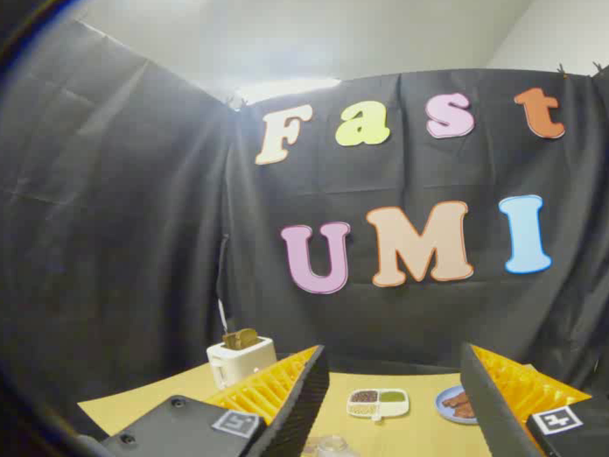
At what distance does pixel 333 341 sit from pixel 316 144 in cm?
99.4

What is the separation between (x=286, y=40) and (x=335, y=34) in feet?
0.935

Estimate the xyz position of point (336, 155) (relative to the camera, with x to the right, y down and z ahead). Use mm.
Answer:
(127, -369, 1233)

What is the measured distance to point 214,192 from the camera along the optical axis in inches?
59.26

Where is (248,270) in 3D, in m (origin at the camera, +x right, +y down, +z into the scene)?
(-0.277, 0.221, 1.365)

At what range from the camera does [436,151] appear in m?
1.005

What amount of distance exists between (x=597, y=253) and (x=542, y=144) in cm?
53.5

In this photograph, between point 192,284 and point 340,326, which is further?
point 192,284

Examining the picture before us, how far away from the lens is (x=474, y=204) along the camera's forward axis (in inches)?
34.91

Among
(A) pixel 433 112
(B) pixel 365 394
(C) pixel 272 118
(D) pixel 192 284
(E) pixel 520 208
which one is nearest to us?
(B) pixel 365 394

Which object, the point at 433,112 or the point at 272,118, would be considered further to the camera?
the point at 272,118

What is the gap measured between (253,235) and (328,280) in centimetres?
46.3

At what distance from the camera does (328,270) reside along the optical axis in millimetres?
1139

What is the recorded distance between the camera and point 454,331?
0.834m

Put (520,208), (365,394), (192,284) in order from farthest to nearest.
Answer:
(192,284) → (520,208) → (365,394)

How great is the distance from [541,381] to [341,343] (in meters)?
1.085

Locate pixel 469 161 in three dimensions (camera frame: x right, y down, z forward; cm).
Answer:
(60.2, -30.3, 92.5)

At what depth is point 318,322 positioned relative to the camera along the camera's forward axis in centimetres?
112.5

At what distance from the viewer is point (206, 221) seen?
1.435 m

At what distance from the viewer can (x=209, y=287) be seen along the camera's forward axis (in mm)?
1368

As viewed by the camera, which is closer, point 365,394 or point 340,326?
point 365,394

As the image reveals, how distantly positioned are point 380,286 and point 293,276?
39.0cm

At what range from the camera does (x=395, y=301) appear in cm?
96.7
